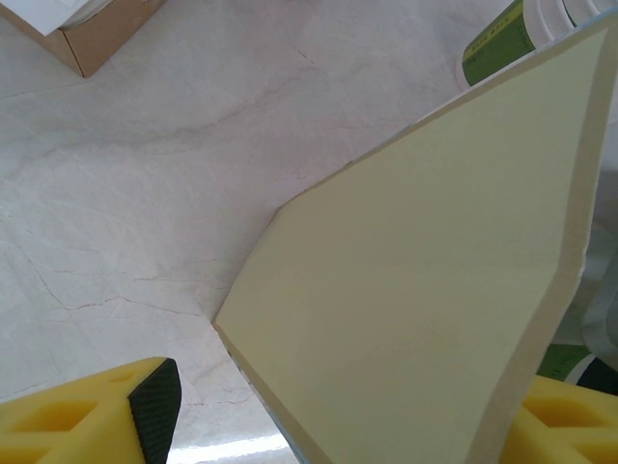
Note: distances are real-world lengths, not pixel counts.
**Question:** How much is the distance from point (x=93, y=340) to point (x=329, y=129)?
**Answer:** Approx. 25.7cm.

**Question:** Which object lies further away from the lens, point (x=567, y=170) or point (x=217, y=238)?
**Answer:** Point (x=217, y=238).

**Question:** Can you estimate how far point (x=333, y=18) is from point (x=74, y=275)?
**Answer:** Approx. 31.6cm.

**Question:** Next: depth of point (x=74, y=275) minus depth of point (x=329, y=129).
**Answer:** Approx. -7.5cm.

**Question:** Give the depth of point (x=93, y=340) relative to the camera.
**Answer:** Approx. 27.1cm.

